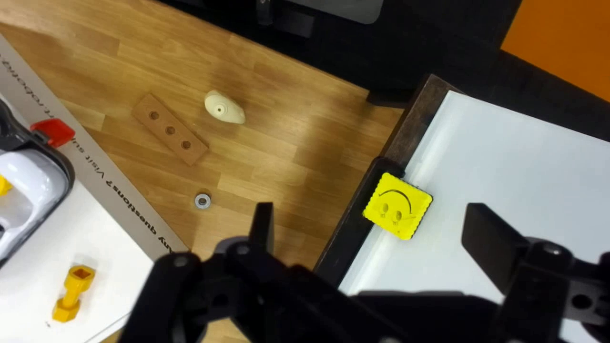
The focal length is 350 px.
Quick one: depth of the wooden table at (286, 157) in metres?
Approximately 0.556 metres
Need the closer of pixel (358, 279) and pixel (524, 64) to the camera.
Pixel (358, 279)
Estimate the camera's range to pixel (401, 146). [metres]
Approximately 0.368 metres
